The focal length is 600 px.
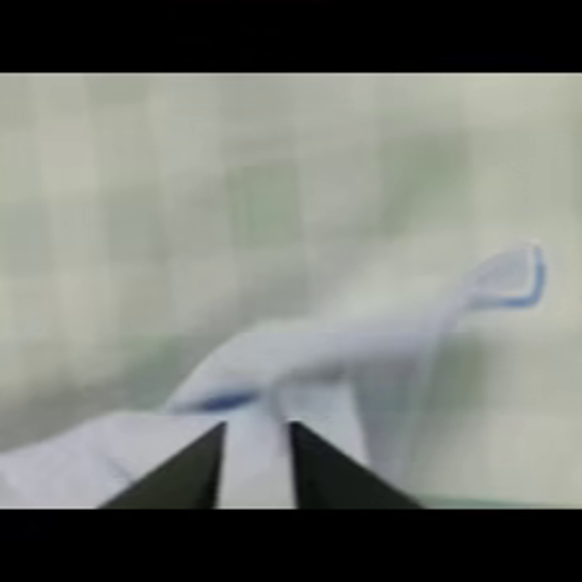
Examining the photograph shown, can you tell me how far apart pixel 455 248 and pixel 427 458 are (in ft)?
0.340

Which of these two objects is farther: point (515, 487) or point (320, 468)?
point (515, 487)

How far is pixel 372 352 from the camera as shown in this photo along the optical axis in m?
0.296

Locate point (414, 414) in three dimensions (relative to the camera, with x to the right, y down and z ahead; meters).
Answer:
(0.080, 0.045, 0.293)

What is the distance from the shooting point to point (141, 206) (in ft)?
1.096

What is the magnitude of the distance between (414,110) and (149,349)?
192mm

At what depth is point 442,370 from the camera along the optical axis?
0.284 meters

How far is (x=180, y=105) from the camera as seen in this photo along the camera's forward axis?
0.314 m

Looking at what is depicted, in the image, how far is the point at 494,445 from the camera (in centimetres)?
28.0

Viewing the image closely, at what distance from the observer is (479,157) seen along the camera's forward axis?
0.263m

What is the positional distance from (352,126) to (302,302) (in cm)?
8.9

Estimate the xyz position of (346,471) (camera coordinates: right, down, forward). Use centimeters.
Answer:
(2.4, 3.8, 15.2)

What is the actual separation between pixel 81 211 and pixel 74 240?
0.018 meters

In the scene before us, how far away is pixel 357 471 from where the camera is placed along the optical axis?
152mm

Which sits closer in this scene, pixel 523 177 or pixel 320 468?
pixel 320 468

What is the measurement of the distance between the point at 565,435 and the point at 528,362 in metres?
0.036

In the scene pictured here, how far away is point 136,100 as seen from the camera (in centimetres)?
32.4

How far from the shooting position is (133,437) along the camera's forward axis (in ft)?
1.199

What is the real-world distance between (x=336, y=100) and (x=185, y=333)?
0.147m

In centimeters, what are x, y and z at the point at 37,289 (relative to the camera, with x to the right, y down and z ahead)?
(-13.5, -2.1, 37.5)

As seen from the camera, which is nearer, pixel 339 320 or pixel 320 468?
pixel 320 468
